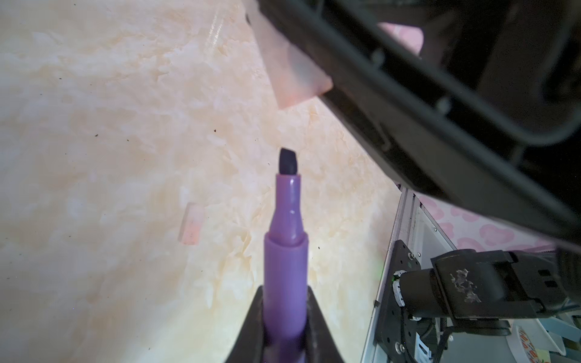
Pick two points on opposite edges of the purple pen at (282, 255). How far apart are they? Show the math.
True size ≈ 1.3 cm
Endpoints: (264, 255), (307, 256)
Apparent size = √((307 − 264)² + (256 − 255)²) = 43 px
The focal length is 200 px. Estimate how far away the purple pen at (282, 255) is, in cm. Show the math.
Distance from the camera = focal length × true size ÷ apparent size = 200 × 1.3 ÷ 43 = 6.0 cm
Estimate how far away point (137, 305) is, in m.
0.164
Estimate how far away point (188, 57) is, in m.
0.310
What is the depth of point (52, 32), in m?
0.215
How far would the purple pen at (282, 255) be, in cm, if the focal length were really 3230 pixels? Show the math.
Distance from the camera = focal length × true size ÷ apparent size = 3230 × 1.3 ÷ 43 = 97.7 cm
